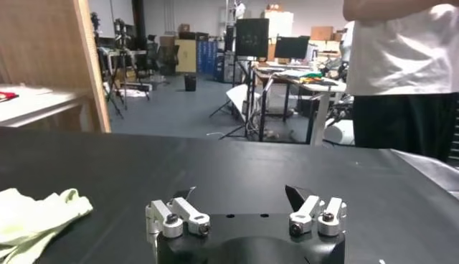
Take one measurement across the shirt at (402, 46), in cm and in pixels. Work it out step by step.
Actual size ≈ 21.8 cm
Endpoints: (402, 18), (404, 94)
Apparent size = √((404 - 402)² + (94 - 18)²) = 76 px
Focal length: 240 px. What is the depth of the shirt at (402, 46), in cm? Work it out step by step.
Depth = focal length × actual size / apparent size = 240 × 21.8 / 76 = 68.8 cm
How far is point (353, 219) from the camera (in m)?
0.354
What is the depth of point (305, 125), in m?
3.266
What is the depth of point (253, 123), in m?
2.731
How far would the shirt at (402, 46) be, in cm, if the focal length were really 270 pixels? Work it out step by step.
Depth = focal length × actual size / apparent size = 270 × 21.8 / 76 = 77.4 cm
